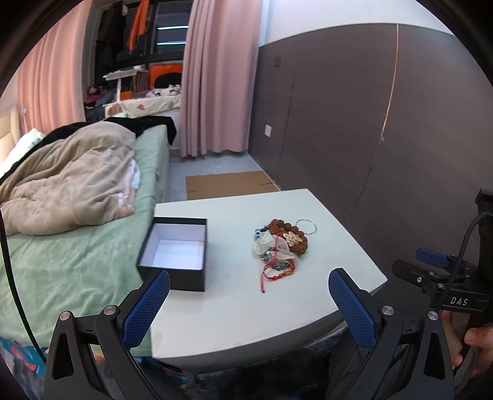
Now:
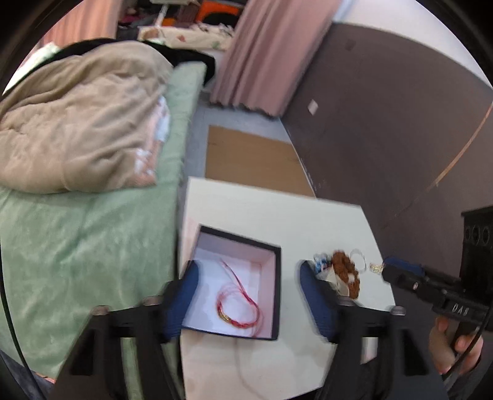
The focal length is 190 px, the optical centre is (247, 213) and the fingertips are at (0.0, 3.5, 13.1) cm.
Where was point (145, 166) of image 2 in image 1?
[125, 202]
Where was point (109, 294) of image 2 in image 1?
[105, 276]
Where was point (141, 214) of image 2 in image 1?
[126, 230]
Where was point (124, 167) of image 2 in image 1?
[112, 205]
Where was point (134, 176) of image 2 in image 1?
[118, 209]
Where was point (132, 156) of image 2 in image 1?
[116, 197]
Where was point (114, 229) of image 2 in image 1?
[109, 241]
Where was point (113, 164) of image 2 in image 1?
[104, 204]
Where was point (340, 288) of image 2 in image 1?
[279, 245]
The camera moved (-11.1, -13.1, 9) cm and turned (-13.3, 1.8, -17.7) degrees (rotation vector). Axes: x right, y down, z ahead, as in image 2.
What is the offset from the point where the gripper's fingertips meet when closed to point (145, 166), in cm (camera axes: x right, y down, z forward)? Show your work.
Same point in image 1: (125, 202)
Lens distortion: too large to triangulate
Estimated depth ~ 27.4 cm
Right of the camera ~ -17.0 cm
Down from the camera ~ -7.9 cm
Offset = (right, down, depth) - fingertips = (-17.0, -7.9, 27.4) - (0.0, 3.5, 13.1) = (-17.0, -11.4, 14.3) cm
Between the fingers? no
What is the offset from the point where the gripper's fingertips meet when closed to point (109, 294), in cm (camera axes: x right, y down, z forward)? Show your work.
Same point in image 1: (105, 276)
Lens distortion: too large to triangulate
Estimated depth ~ 17.2 cm
Right of the camera ~ -17.0 cm
Down from the camera ~ 9.9 cm
Offset = (right, down, depth) - fingertips = (-17.0, 9.9, 17.2) - (0.0, 3.5, 13.1) = (-17.0, 6.4, 4.1) cm
Between the fingers? no
